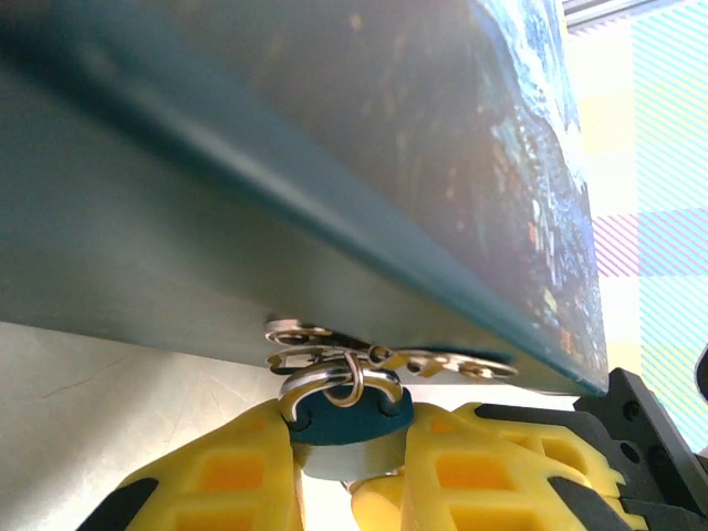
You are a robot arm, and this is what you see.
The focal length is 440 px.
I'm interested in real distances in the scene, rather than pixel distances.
measured distance the spot at pixel column 539, row 377 to the spot at pixel column 673, row 222: 620 millimetres.
which farther the spot at pixel column 412, row 429 or the spot at pixel column 658, row 455: The spot at pixel column 658, row 455.
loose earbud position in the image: Not in frame.
